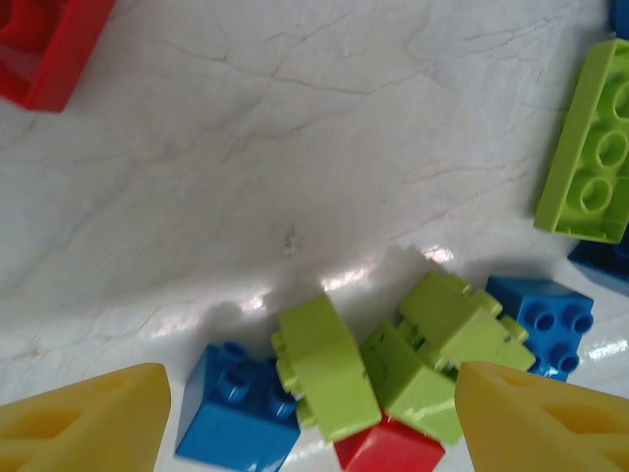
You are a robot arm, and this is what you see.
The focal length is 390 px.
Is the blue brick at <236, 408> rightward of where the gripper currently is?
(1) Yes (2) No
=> 2
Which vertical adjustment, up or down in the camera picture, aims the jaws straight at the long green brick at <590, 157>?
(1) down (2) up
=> 2
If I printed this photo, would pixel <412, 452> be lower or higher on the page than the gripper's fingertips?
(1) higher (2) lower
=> 2
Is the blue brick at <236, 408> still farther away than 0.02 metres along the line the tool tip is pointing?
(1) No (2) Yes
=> 1
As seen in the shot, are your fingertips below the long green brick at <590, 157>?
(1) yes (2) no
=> 1
